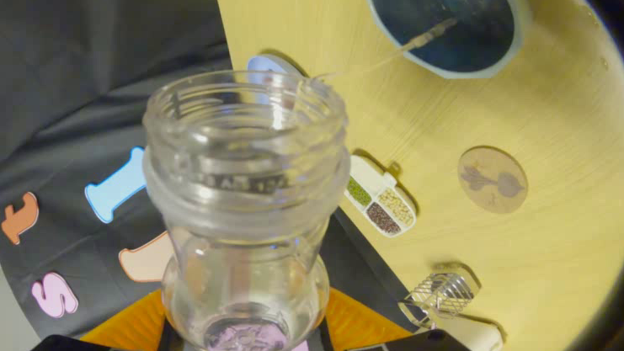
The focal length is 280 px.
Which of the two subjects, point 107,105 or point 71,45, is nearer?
point 71,45

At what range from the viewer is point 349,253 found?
77.2cm

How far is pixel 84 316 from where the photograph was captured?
569mm

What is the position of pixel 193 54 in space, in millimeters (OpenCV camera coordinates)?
(-429, -543, 895)

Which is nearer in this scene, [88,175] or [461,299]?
[461,299]

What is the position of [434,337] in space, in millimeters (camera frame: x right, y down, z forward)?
(49, 65, 77)

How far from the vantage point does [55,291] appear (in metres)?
0.57

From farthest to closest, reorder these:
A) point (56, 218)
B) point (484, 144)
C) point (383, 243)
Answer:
1. point (56, 218)
2. point (383, 243)
3. point (484, 144)

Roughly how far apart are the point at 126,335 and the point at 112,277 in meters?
0.84

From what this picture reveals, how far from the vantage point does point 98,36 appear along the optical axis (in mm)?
637

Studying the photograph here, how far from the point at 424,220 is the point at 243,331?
13.82 inches

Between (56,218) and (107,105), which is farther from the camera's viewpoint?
(107,105)

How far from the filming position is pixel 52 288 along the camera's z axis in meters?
0.57

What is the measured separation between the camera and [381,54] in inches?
10.10

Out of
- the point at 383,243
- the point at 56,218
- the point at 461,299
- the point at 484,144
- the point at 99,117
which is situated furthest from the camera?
the point at 99,117

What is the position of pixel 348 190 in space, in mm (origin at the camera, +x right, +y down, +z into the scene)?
(66, 31, 493)

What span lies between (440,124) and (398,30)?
0.16 m

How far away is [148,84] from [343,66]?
866mm

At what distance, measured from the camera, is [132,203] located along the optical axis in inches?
28.88

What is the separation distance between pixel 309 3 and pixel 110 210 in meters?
0.87

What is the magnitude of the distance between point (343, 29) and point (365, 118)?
13.9cm

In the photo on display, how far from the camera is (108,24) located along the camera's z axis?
2.043ft

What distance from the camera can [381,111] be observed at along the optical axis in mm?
326
